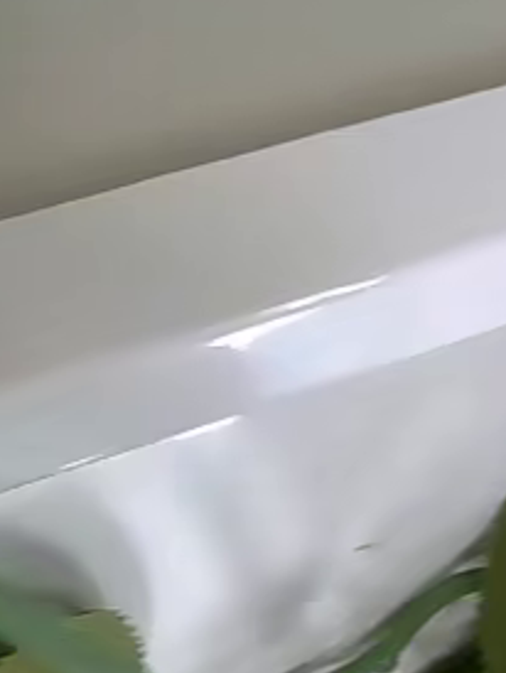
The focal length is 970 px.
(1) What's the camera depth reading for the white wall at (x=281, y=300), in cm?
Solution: Close to 8.8 centimetres.
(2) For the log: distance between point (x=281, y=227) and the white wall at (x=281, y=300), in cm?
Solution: Best guess: 0.8 centimetres.
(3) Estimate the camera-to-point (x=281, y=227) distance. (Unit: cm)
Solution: 9.3 centimetres, roughly.
